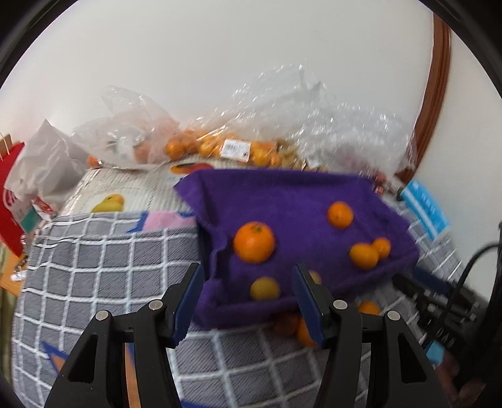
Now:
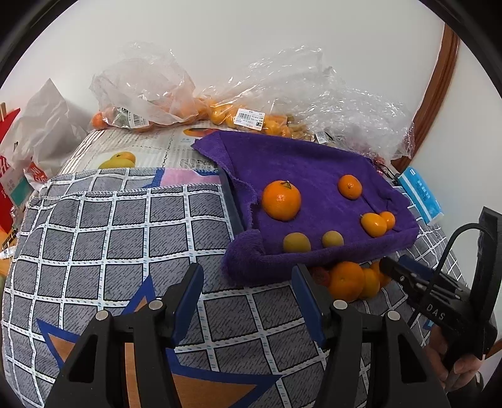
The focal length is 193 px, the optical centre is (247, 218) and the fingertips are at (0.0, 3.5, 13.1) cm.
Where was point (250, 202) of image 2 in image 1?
[217, 249]
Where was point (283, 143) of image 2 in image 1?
[267, 176]
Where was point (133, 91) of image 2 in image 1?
[115, 138]
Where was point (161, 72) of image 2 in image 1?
[140, 117]
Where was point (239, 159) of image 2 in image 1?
[219, 199]
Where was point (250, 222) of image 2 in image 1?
[213, 272]
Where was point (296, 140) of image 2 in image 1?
[281, 171]
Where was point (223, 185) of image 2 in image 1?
[198, 229]
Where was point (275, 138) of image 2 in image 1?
[258, 172]
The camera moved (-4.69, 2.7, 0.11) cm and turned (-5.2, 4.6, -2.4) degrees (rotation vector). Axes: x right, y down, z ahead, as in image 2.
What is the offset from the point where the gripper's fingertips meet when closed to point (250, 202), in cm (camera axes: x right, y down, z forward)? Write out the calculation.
Match in image 1: (217, 249)
Lens distortion: small
Corrected for the turn = (217, 249) rotated by (5.2, -4.6, 2.4) degrees = (200, 230)
Shift in x = 200 - 250 = -50 px
Pixels from centre = 200 - 247 = -47 px
Depth = (focal length * move right - pixels from centre * move ahead) / shift = (193 * (-4.69) - (-47) * 0.11) / (-50) = (-905.17 - (-5.17)) / (-50) = -900 / (-50) = 18.0 cm
Right of the camera = (x - centre x) * depth / focal length = (250 - 247) * 18.0 / 193 = 0.3 cm
Down from the camera = (y - centre y) * depth / focal length = (202 - 218) * 18.0 / 193 = -1.5 cm
Offset = (right, down, depth) - fingertips = (0.3, -1.5, 18.0) - (0.0, 3.5, 13.1) = (0.3, -5.0, 4.9) cm
Between the fingers? no
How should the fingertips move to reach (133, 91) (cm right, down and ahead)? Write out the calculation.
Match in image 1: (115, 138)
Lens distortion: too large to triangulate
Depth by eye ~ 16.9 cm
Right of the camera ~ -14.2 cm
Down from the camera ~ -15.8 cm
Offset = (right, down, depth) - fingertips = (-14.2, -15.8, 16.9) - (0.0, 3.5, 13.1) = (-14.2, -19.3, 3.8) cm
Between the fingers? no
